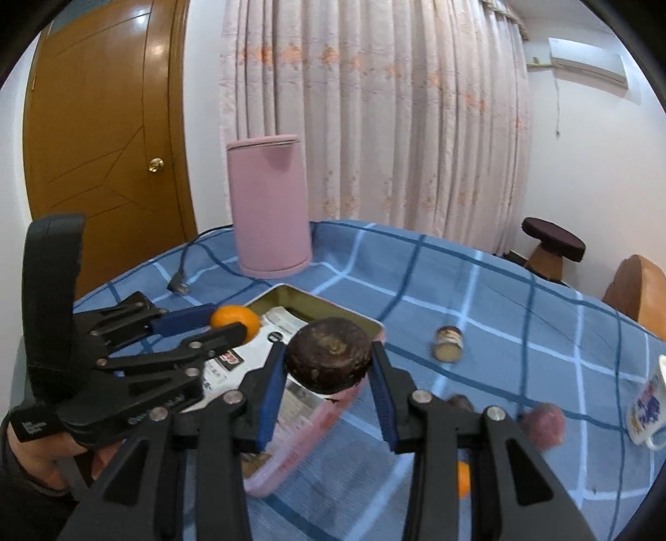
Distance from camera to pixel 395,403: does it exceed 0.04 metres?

Yes.

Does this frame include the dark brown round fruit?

Yes.

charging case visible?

No.

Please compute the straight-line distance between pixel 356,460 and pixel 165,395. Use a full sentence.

Between pixel 356,460 and pixel 165,395, the distance is 0.159 metres.

